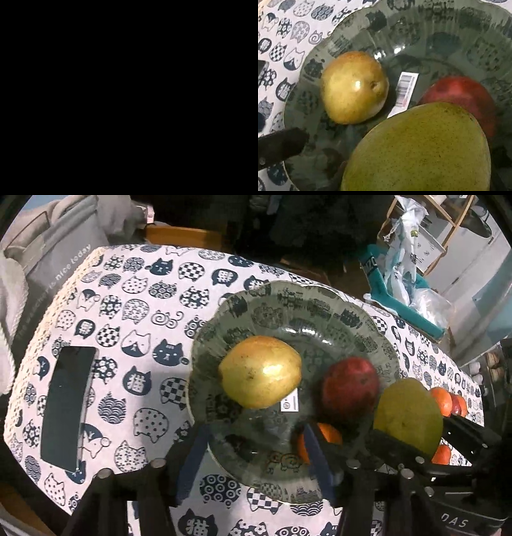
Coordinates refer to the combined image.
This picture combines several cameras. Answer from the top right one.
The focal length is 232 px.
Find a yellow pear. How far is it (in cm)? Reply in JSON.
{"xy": [354, 88], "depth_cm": 18.8}
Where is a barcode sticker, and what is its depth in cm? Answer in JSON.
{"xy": [406, 88], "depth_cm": 24.1}
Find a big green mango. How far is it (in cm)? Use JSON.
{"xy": [416, 189], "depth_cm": 7.0}
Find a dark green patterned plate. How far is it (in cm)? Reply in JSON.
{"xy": [446, 17], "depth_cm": 25.0}
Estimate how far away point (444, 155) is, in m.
0.076
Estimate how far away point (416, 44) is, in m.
0.259
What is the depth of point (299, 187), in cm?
18.1
